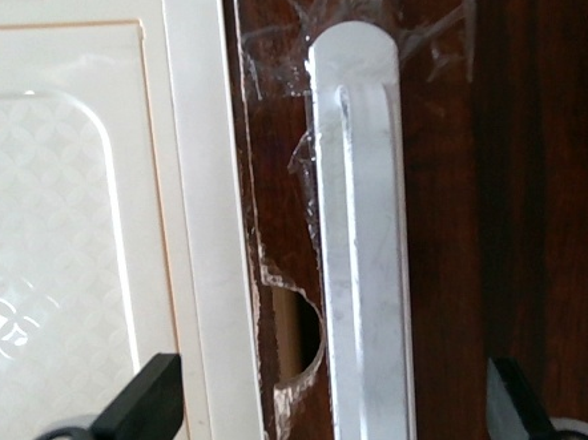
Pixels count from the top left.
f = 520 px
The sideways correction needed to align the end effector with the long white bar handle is 1 cm right.
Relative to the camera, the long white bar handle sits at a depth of 14 cm.
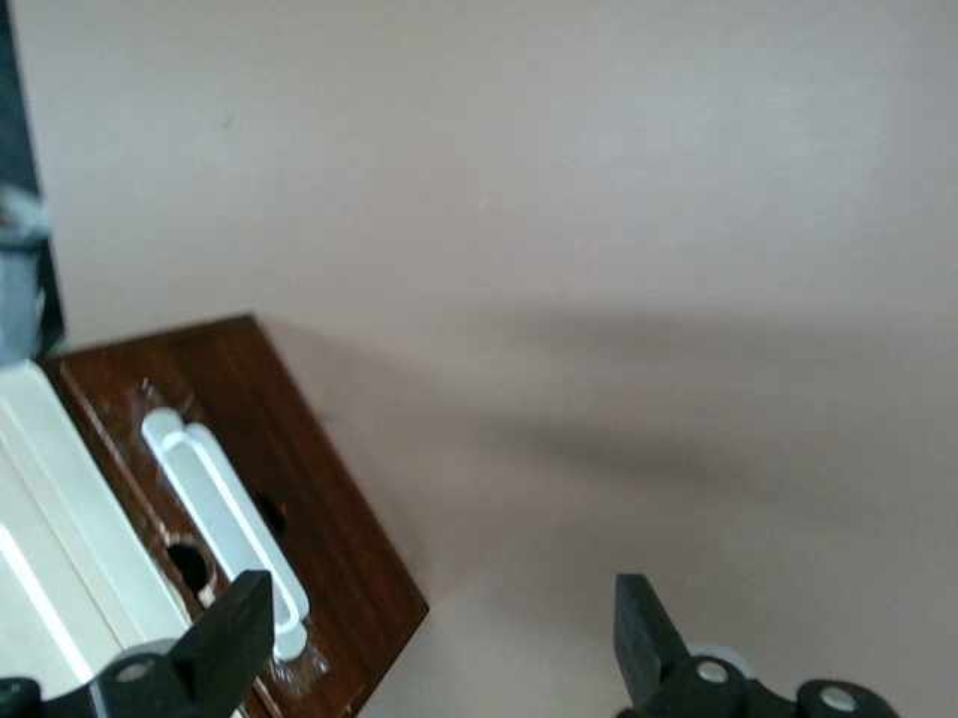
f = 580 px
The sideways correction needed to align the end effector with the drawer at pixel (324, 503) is 13 cm left.
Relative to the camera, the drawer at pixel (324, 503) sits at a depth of 53 cm.
